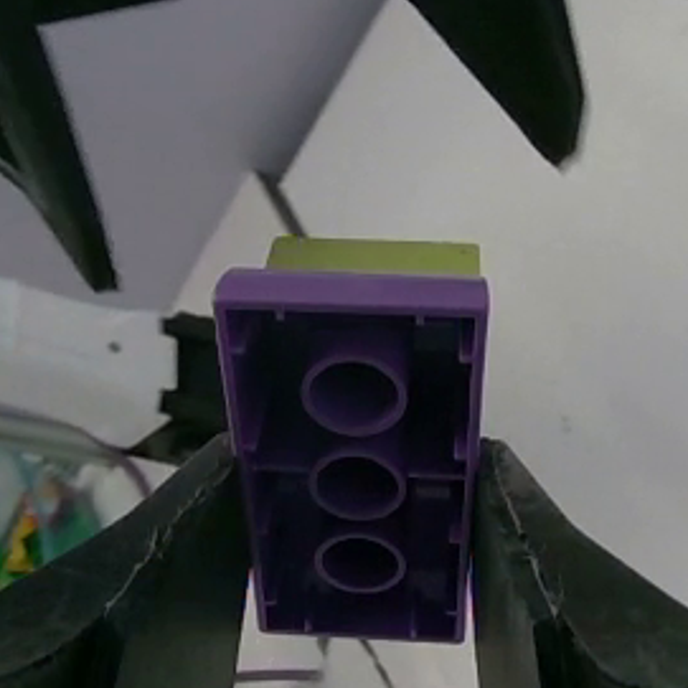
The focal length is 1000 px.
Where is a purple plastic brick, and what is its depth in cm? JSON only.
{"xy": [354, 371], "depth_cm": 12.9}
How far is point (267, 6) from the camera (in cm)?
76.6
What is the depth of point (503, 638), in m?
0.094
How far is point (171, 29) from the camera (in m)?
0.752
